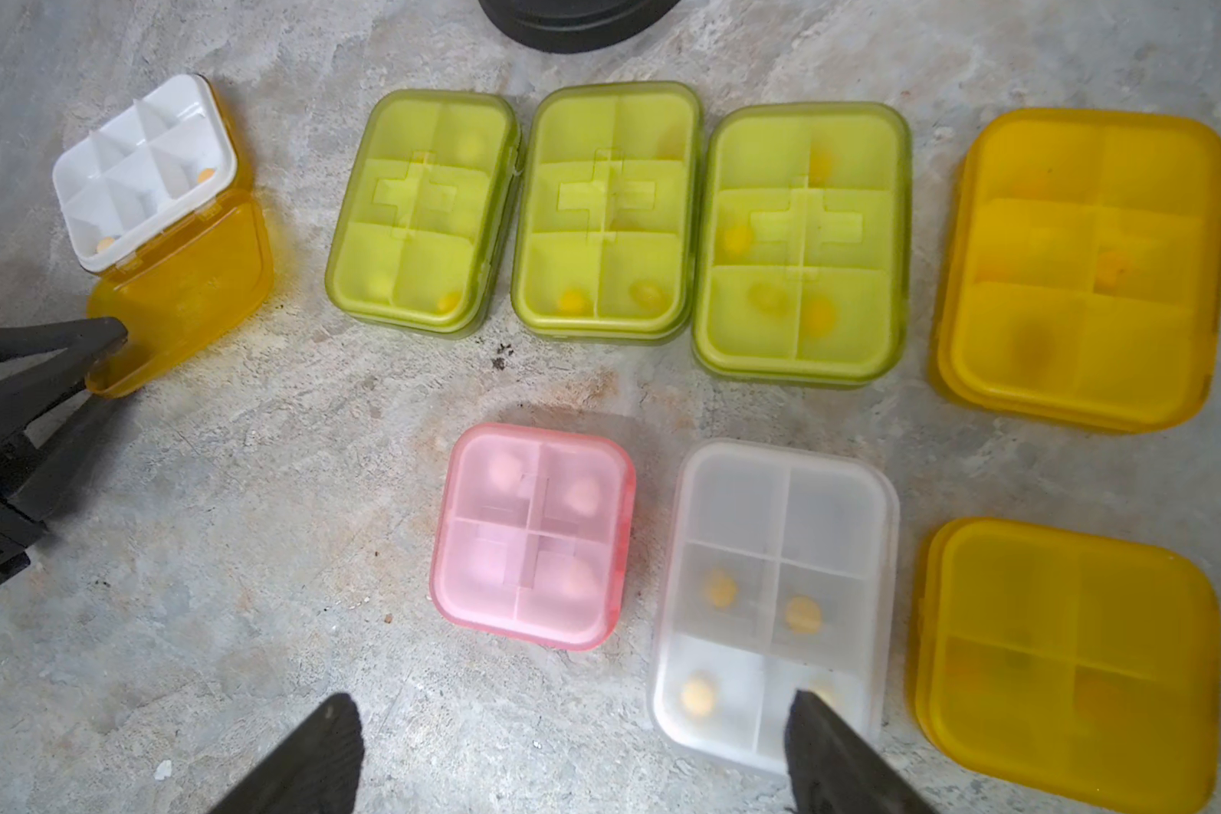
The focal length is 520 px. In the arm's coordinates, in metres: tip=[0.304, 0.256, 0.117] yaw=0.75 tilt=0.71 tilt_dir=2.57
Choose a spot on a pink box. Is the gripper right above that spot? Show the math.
Pink box: pixel (538, 490)
Spot straight below the gripper: (624, 630)
Gap right in the image ≈ -0.029 m
Gap up in the image ≈ 0.046 m
Image right, in the arm's axes = (cos(yaw), sin(yaw)) = (cos(0.75), sin(0.75)) = (0.732, 0.682)
Image up, in the arm's axes = (-sin(yaw), cos(yaw)) = (-0.682, 0.732)
Move = gap right × image right + gap up × image up = -0.029 × (0.732, 0.682) + 0.046 × (-0.682, 0.732) = (-0.053, 0.014) m
Goal = tip + move = (0.304, 0.256) + (-0.053, 0.014) = (0.251, 0.270) m
Length of the move = √((-0.053)² + 0.014²) = 0.055 m
Lined up (within 0.02 m)? 0.055 ≥ 0.02, so no
